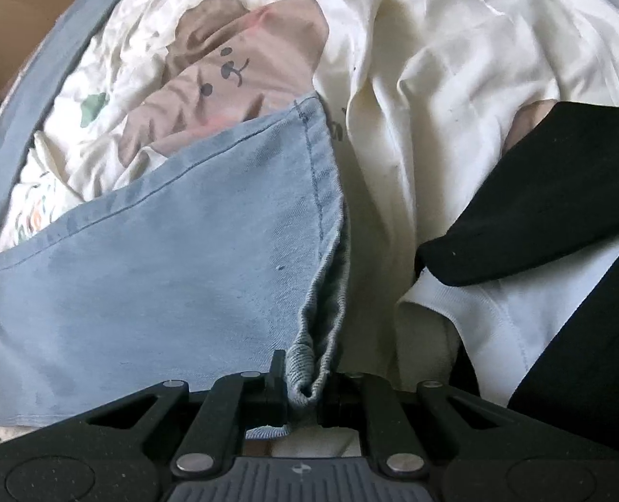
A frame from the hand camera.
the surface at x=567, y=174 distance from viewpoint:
13 cm.
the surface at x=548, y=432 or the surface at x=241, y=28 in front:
The surface at x=548, y=432.
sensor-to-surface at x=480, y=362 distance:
15 cm.
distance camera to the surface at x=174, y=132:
27 cm.
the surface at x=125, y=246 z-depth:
24 cm.
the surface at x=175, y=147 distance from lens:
27 cm.
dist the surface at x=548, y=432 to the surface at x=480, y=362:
10 cm.
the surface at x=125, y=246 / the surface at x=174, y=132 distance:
10 cm.
